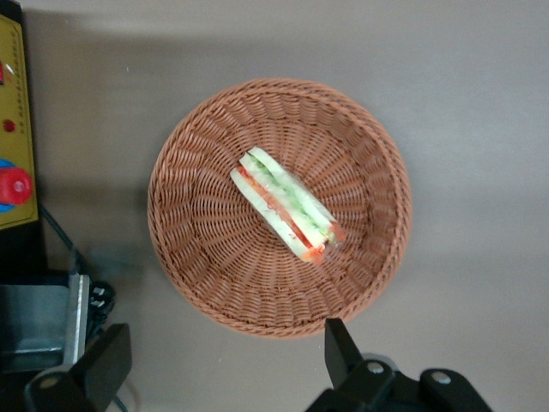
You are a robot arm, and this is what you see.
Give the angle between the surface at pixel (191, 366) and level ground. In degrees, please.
0
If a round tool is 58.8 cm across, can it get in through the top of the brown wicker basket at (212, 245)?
No
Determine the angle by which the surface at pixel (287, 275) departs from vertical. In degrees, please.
87
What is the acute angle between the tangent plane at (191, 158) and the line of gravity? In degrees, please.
29
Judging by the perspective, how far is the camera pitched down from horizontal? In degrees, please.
81
